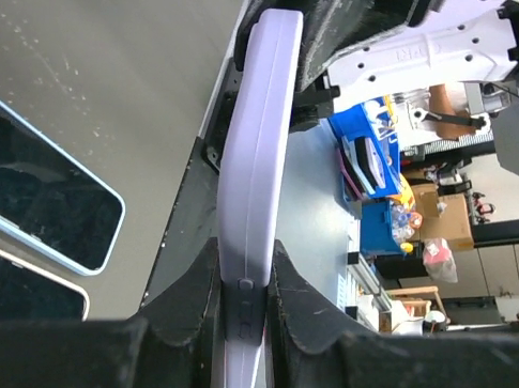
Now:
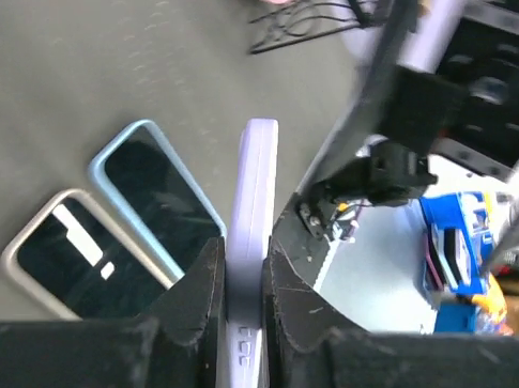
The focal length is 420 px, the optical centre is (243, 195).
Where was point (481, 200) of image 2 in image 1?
[382, 104]
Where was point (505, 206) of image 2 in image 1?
[403, 106]
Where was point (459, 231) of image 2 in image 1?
[368, 139]
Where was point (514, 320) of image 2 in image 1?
[421, 205]
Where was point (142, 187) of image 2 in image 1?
out of view
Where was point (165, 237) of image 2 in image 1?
[47, 230]
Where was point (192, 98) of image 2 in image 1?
[40, 50]
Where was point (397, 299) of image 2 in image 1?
[322, 220]
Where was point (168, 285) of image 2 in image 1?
[67, 284]
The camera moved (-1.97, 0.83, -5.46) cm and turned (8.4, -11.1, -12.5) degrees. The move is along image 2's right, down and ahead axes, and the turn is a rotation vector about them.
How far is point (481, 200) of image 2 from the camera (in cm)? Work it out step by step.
Same point in image 1: (382, 104)
Lens distortion: small
With the camera's turn undone = (382, 104) rotated by (-8.4, 11.1, 12.5) degrees = (488, 205)
Shift in x = 488 − 481 = 7 px, too small to triangulate
Estimated depth ≈ 109.8 cm
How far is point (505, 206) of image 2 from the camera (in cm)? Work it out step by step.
Same point in image 1: (403, 106)
Lens distortion: small
With the camera's turn undone = (403, 106) rotated by (-8.4, 11.1, 12.5) degrees = (512, 212)
Shift in x = 512 − 505 = 7 px, too small to triangulate
Estimated depth ≈ 131.7 cm
